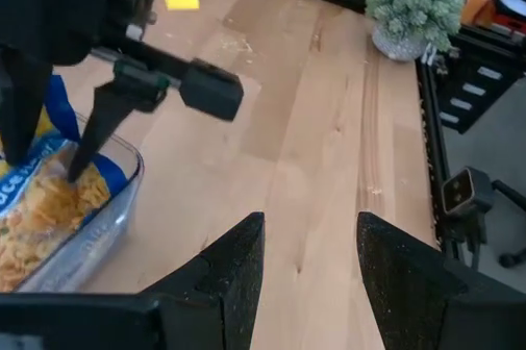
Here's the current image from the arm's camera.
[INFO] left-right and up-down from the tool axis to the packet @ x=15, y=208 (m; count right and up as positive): (-0.160, -0.032)
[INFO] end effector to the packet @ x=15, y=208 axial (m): 0.073
